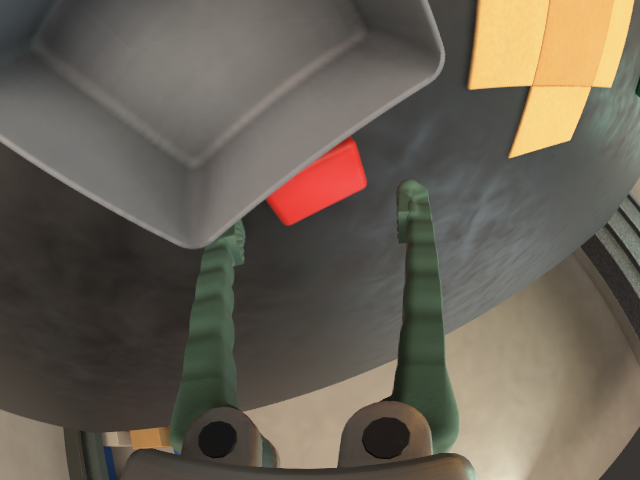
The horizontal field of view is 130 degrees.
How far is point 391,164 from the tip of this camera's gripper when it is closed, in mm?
64

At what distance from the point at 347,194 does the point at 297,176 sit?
1.48 inches

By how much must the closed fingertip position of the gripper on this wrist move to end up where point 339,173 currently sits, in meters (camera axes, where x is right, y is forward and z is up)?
(0.012, -0.016, 0.019)

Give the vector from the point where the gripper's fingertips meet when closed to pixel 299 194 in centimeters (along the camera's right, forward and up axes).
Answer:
(-1.0, -1.4, 0.7)

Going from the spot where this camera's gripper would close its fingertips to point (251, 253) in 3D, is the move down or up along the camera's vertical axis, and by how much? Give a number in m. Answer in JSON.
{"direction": "down", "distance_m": 0.029}

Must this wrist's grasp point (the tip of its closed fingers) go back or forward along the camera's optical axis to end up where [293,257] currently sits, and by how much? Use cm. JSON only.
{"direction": "forward", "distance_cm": 6.0}

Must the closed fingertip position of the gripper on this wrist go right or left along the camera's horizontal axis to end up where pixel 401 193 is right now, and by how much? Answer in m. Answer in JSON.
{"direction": "right", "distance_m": 0.047}

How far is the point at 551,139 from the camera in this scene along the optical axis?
0.731ft

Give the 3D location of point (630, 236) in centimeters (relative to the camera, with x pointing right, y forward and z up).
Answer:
(215.2, 108.4, 2.4)

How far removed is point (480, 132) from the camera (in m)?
0.19

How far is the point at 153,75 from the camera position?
9.3 cm

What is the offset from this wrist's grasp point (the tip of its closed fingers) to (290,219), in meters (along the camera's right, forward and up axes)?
(-0.017, -0.001, -0.006)

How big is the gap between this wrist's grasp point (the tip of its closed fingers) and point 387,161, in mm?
61

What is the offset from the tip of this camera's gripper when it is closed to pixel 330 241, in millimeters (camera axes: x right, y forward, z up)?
(10, 61, -20)

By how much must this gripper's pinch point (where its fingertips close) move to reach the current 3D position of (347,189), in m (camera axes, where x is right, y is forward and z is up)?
(0.018, -0.005, 0.012)

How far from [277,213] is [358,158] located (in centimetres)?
5.7

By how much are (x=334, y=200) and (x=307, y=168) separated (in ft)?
0.11

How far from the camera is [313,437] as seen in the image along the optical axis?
2049mm

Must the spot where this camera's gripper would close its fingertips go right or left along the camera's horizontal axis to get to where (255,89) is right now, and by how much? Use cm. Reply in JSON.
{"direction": "left", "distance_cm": 2.9}

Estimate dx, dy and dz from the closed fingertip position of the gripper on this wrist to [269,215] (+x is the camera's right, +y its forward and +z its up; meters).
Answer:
(-0.033, 0.015, -0.002)
